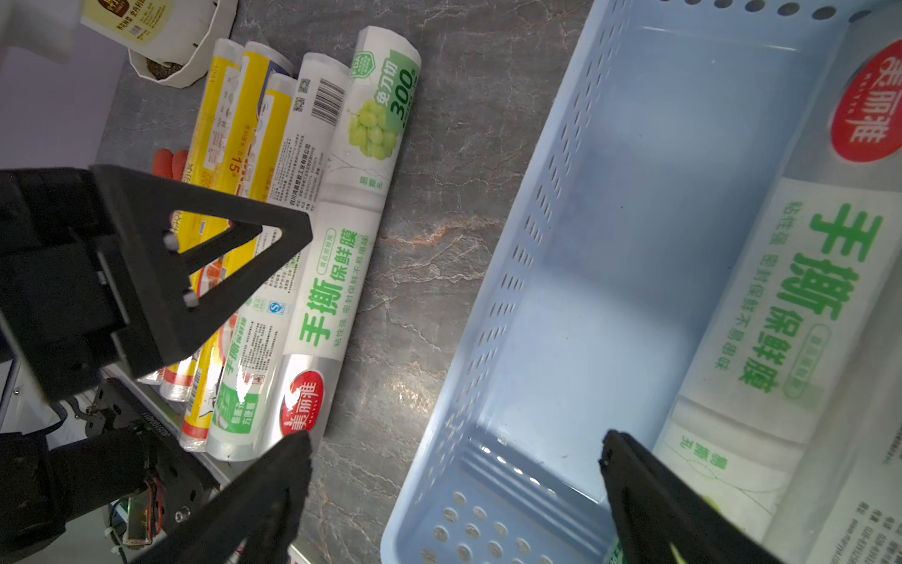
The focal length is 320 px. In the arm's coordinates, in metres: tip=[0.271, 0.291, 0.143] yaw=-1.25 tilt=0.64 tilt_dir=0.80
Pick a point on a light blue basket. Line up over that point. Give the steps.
Light blue basket: pixel (681, 102)
Going straight down, the gripper lands at: (514, 373)
Error right in the image ≈ 0.104 m
Error up in the image ≈ 0.159 m
Image right, in the arm's axes = (cos(yaw), sin(yaw)) = (cos(-1.25), sin(-1.25)) = (0.315, -0.949)
Image up, in the arm's axes = (-sin(yaw), cos(yaw)) = (0.949, 0.315)
Move = error right × image right + error up × image up = 0.104 × (0.315, -0.949) + 0.159 × (0.949, 0.315) = (0.184, -0.049) m
Goal = tip + move = (0.271, 0.291) + (0.184, -0.049) = (0.455, 0.242) m
Length of the move = √(0.184² + (-0.049)²) = 0.190 m
Lined up before moving (within 0.02 m)? 0.190 ≥ 0.02, so no
